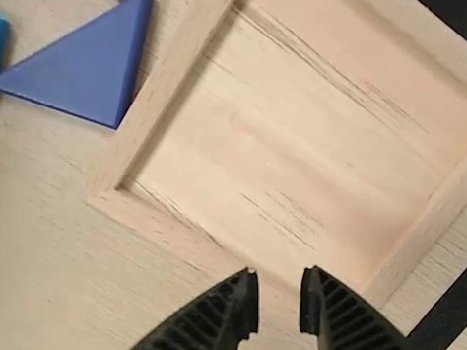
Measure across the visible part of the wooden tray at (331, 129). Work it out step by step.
Actual size ≈ 12.1 cm
Edge pixels: (169, 52), (451, 220)
Apparent size = √((451 − 169)² + (220 − 52)²) = 328 px
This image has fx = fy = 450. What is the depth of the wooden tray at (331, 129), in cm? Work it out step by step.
Depth = focal length × actual size / apparent size = 450 × 12.1 / 328 = 16.6 cm
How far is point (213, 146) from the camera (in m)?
0.169
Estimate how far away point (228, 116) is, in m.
0.166
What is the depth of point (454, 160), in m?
0.171
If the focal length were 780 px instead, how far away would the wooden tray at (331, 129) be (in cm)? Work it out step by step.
Depth = focal length × actual size / apparent size = 780 × 12.1 / 328 = 28.8 cm
